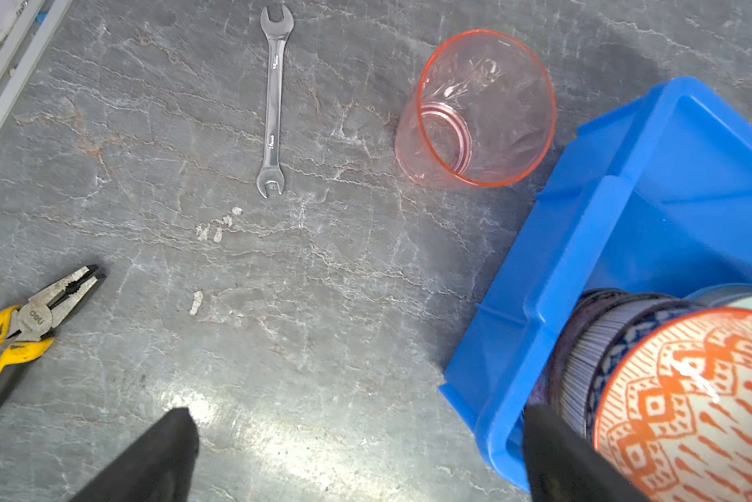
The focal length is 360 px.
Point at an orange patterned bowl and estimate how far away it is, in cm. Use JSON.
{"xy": [717, 424], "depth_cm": 21.0}
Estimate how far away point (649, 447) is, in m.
0.217
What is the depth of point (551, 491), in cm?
8.2
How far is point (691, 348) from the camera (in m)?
0.212
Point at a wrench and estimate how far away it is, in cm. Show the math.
Pixel: (275, 29)
Edges: (273, 184), (276, 22)
Size in pixels = sqrt((276 - 273)**2 + (184 - 22)**2) = 162 px
Physical size ~ 11.6 cm
Depth = focal length * physical size / size in pixels = 360 * 11.6 / 162 = 25.8 cm
